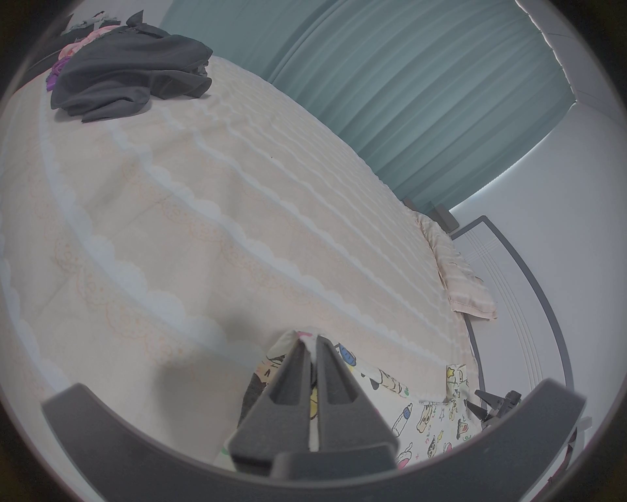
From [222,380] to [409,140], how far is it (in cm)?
144.1

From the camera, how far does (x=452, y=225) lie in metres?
1.085

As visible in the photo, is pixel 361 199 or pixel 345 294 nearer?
pixel 345 294

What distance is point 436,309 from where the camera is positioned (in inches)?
15.05

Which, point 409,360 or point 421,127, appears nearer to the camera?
point 409,360

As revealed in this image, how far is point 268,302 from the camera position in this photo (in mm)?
119

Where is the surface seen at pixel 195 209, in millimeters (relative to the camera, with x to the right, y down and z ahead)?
(-92, -32, 115)

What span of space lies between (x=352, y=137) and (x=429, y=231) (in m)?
0.809

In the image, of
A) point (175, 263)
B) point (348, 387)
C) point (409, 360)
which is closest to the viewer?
point (348, 387)

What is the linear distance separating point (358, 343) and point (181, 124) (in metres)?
0.324

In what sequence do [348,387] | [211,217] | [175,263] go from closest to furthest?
1. [348,387]
2. [175,263]
3. [211,217]

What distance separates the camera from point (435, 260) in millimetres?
671

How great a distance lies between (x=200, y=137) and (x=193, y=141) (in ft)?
0.055

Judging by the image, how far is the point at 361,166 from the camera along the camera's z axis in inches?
29.26

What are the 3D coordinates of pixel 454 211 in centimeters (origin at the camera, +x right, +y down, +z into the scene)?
(122.7, -34.3, 118.0)

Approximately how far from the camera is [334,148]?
56.5 centimetres

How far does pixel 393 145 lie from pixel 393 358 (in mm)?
1315

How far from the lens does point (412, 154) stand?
1.031 m

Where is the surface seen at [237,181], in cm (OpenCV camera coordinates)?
(-7.8, -7.3, 16.2)

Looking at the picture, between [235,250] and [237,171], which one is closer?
[235,250]

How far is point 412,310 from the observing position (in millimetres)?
274

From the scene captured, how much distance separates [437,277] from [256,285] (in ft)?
2.221

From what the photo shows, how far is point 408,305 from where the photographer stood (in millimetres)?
273
